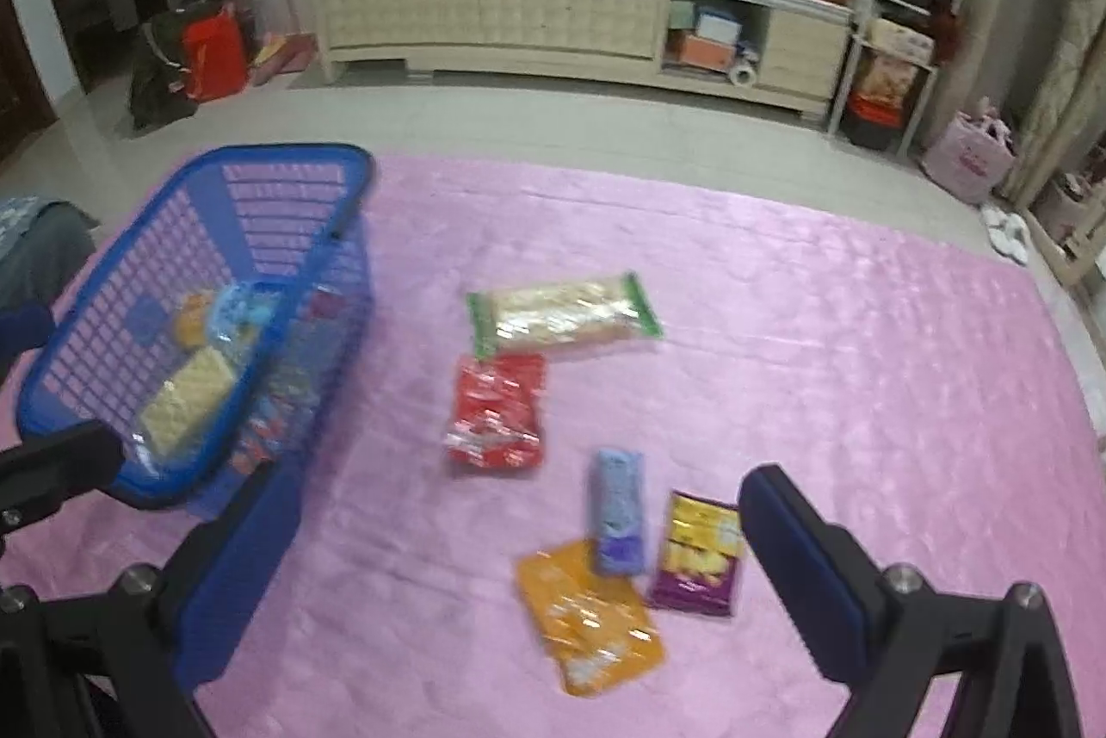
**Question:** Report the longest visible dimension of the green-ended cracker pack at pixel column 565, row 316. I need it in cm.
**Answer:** That's around 13.1 centimeters.

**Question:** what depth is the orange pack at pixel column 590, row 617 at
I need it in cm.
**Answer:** Maybe 24.9 centimeters.

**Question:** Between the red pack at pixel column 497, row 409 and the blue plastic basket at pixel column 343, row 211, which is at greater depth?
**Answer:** The red pack is more distant.

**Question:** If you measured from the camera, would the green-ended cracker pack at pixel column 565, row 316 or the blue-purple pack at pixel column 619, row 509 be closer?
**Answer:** Should be the blue-purple pack.

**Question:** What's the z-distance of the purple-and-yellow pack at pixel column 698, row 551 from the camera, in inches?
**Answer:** Roughly 10.5 inches from the viewpoint.

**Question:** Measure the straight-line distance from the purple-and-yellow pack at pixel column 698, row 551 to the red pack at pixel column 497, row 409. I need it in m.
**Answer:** It comes to 0.153 meters.

